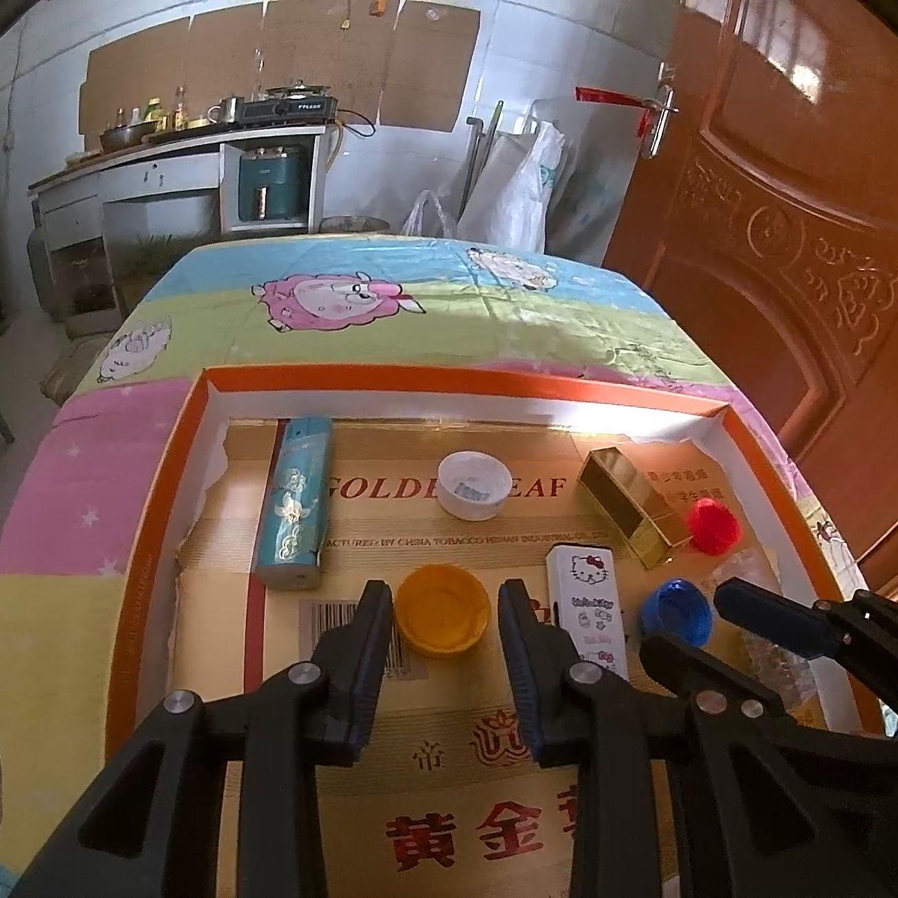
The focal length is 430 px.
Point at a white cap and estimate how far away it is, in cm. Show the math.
Position in the image: (475, 484)
Edge pixels: (436, 477), (508, 495)
Apparent size = √((508 - 436)² + (495 - 477)²) = 74 px
Actual size ≈ 3.0 cm
Distance = focal length × actual size / apparent size = 430 × 3.0 / 74 = 17.4 cm
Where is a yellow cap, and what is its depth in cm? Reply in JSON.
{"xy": [443, 612], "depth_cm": 13.1}
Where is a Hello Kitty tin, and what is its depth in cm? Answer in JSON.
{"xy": [591, 608], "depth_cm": 13.8}
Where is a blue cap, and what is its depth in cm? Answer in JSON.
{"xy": [677, 612], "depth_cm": 14.7}
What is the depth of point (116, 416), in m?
0.178
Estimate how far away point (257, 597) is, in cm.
13.0
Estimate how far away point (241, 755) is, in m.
0.063
